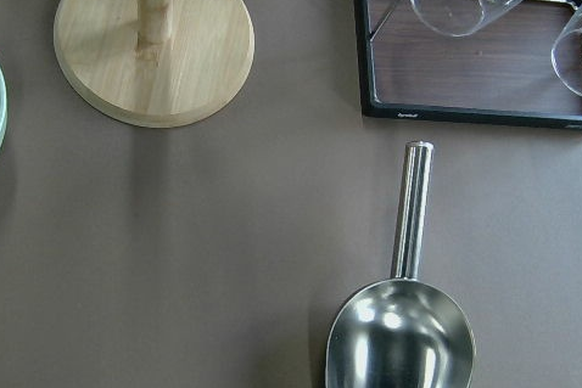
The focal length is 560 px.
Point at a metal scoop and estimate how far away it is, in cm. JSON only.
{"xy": [399, 355], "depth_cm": 37.0}
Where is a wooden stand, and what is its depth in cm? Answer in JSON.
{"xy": [156, 37], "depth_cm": 40.9}
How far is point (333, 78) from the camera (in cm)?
44.7
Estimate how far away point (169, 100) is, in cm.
40.9
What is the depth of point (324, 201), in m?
0.417
